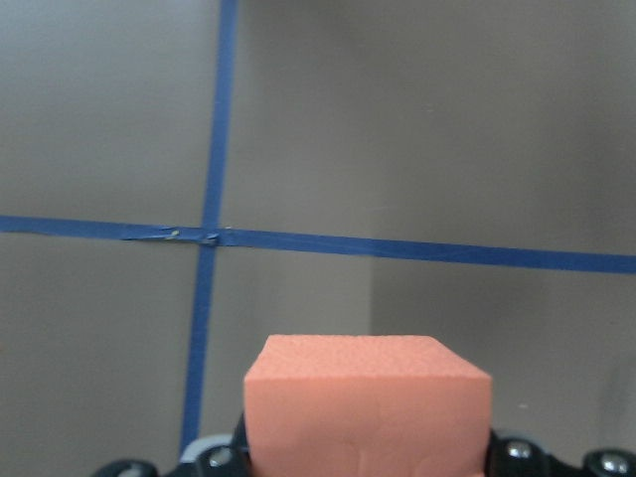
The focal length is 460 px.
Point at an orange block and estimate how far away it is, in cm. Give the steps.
Pixel: (341, 406)
Endpoints: (244, 405), (490, 405)
Span in pixels = 490 - 244 = 246 px
True span ~ 5.8 cm
Distance from the camera = focal length * true span / span in pixels = 460 * 5.8 / 246 = 10.8 cm
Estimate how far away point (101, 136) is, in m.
0.27
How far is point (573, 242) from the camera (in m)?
0.25
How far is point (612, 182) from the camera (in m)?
0.25
